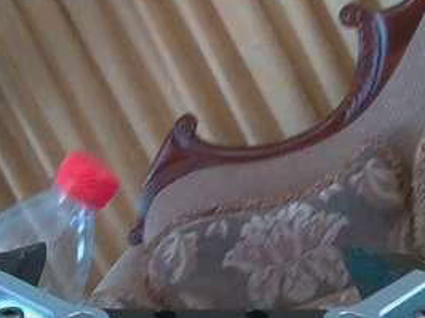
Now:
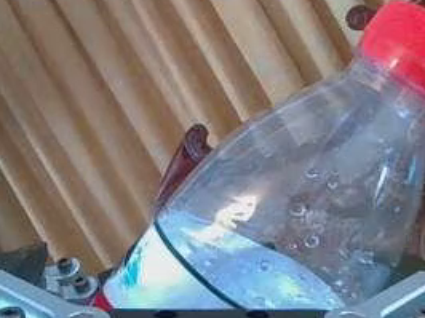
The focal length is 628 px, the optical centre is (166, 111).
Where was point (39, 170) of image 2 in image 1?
[29, 150]
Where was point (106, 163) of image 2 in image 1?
[96, 147]
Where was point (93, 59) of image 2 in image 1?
[87, 43]
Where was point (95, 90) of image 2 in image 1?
[87, 74]
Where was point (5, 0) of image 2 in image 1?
out of view
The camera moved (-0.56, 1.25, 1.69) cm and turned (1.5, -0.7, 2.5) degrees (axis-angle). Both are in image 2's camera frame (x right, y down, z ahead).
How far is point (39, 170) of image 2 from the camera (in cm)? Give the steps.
Match in image 1: (29, 150)
Lens distortion: small
With the camera's turn undone = (29, 150) rotated by (-1.5, 0.7, -2.5) degrees = (39, 172)
Disparity in y = 172 − 170 = 2 px, too small to triangulate
Depth by eye ≈ 262.5 cm
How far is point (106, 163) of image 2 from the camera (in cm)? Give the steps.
Match in image 1: (96, 147)
Lens distortion: small
With the camera's turn undone = (96, 147) rotated by (-1.5, 0.7, -2.5) degrees = (106, 166)
Disparity in y = 166 − 163 = 3 px, too small to triangulate
Depth by eye ≈ 254.9 cm
